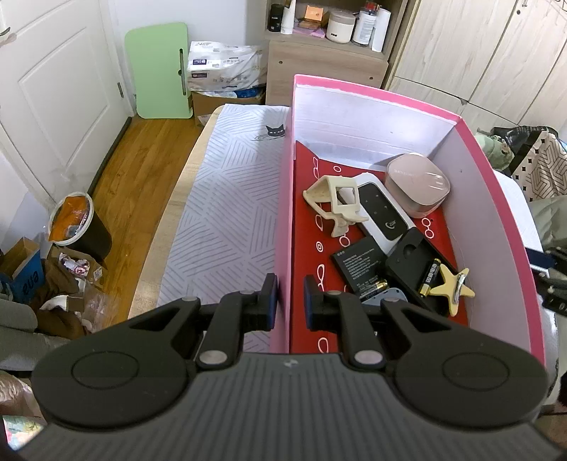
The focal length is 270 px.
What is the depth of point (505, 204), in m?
0.189
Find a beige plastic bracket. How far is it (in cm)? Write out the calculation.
Pixel: (323, 191)
Edge pixels: (321, 177), (354, 223)
Span in pixels = √((354 − 321)² + (223 − 177)²) = 57 px
Actual span ≈ 5.3 cm
Depth = focal length × actual span / span in pixels = 270 × 5.3 / 57 = 25.1 cm
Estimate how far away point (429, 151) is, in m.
0.302
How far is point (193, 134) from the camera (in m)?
1.336
